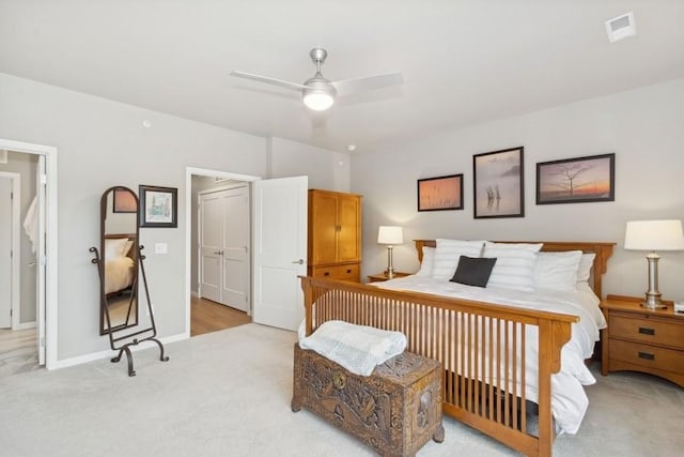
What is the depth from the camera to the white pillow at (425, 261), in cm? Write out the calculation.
Opposite edges: (430, 247), (423, 276)
Actual span across the view ≈ 36.2 cm
Span in pixels = √((430 − 423)² + (276 − 247)²) = 30 px
Focal length ≈ 340 px
Depth = focal length × actual span ÷ span in pixels = 340 × 36.2 ÷ 30 = 410.3 cm
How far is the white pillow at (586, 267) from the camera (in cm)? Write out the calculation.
Opposite edges: (588, 252), (581, 283)
Actual span across the view ≈ 30.0 cm
Span in pixels = √((588 − 581)² + (283 − 252)²) = 32 px
Depth = focal length × actual span ÷ span in pixels = 340 × 30.0 ÷ 32 = 318.8 cm
